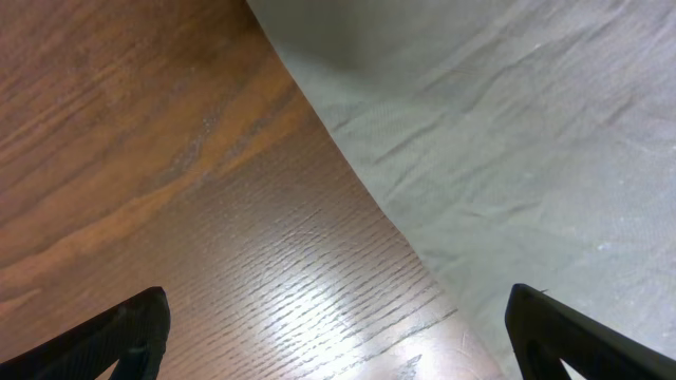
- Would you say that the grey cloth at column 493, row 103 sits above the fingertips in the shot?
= yes
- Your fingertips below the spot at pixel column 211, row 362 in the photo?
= no
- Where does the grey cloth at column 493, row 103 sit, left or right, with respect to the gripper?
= right
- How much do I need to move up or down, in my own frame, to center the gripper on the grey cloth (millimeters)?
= 35 up
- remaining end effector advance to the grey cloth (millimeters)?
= 123
